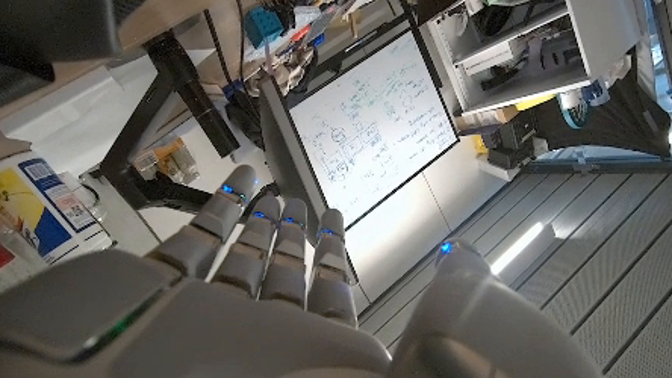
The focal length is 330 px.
* **nearest to cam (pixel (491, 8)|pixel (574, 250)):** pixel (574, 250)
* **depth at pixel (244, 8):** 0.67 m
* **depth reading for pixel (374, 91):** 2.26 m
* **nearer item, pixel (584, 318) vs pixel (480, 241):** pixel (584, 318)
* **pixel (415, 277) distance from lens:** 2.56 m
